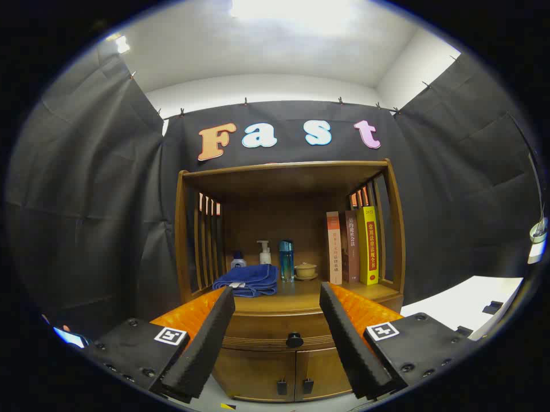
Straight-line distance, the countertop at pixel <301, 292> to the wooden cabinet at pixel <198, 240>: 14.9 inches.
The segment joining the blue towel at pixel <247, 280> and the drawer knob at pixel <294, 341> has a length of 10.5 inches.
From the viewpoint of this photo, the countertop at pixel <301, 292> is 20.9 inches away.
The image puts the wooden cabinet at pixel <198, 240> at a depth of 21.6 inches.
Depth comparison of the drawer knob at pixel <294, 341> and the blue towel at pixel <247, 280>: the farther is the blue towel.
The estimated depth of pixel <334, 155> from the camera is 48.9 inches.
